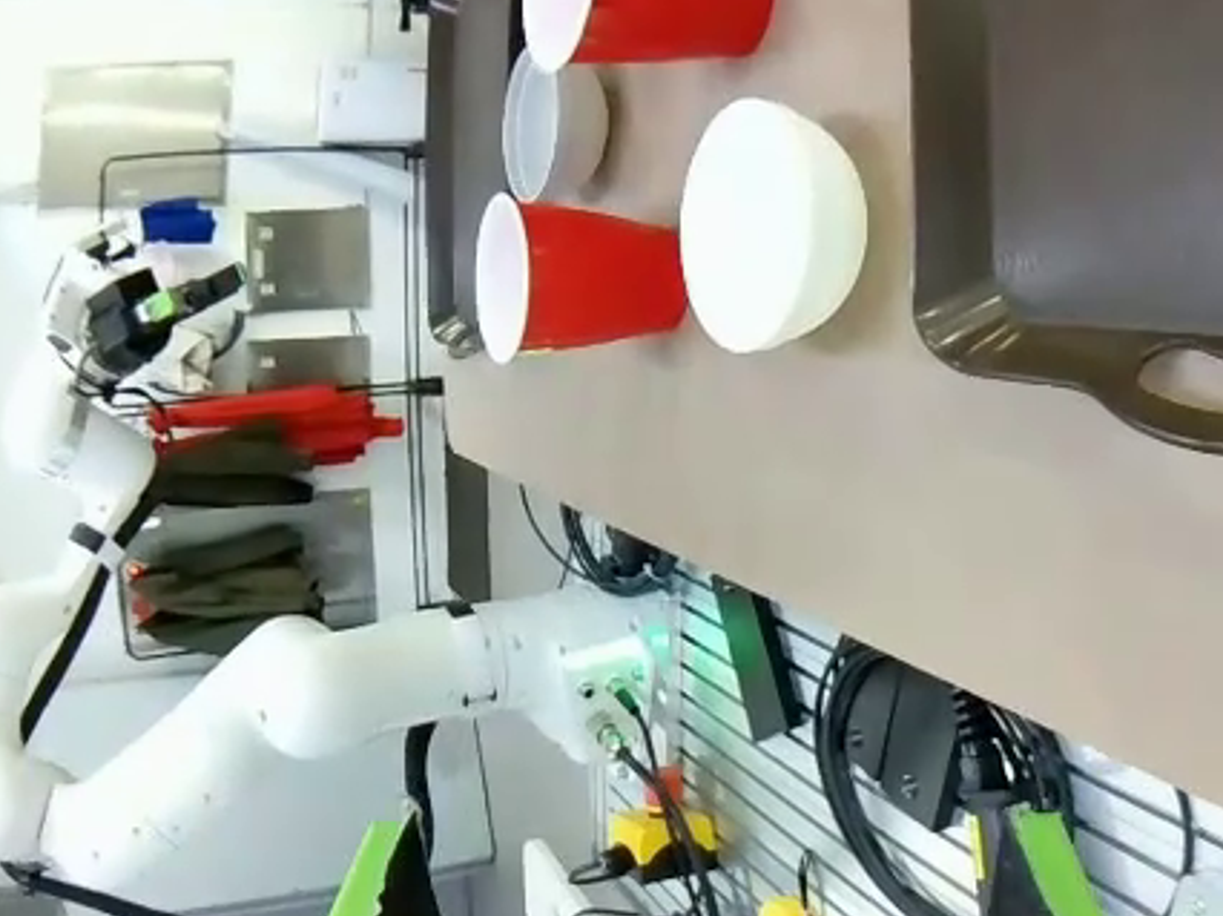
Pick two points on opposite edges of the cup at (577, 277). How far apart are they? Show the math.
Physical size ~ 7.9 cm
Opposite edges: (566, 208), (589, 344)
Apparent size = sqrt((589 - 566)**2 + (344 - 208)**2) = 138 px
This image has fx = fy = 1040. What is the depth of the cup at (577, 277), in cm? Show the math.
Distance = focal length * physical size / apparent size = 1040 * 7.9 / 138 = 59.5 cm
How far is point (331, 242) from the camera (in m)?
4.281
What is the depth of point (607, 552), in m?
1.041
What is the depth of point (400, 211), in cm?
437.9
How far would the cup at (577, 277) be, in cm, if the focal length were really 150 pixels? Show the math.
Distance = focal length * physical size / apparent size = 150 * 7.9 / 138 = 8.6 cm
